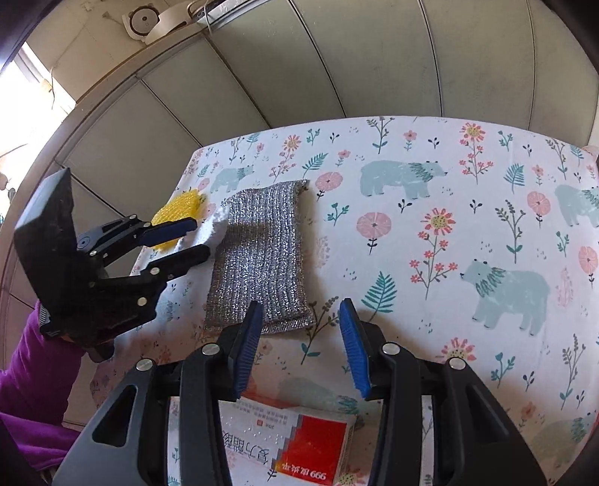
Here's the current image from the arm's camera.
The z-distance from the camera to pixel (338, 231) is 6.1 inches.
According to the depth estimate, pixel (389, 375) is 2.6 inches from the camera.
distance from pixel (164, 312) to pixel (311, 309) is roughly 6.2 inches
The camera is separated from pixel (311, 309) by 5.5 inches.
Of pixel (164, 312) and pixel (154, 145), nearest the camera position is pixel (164, 312).
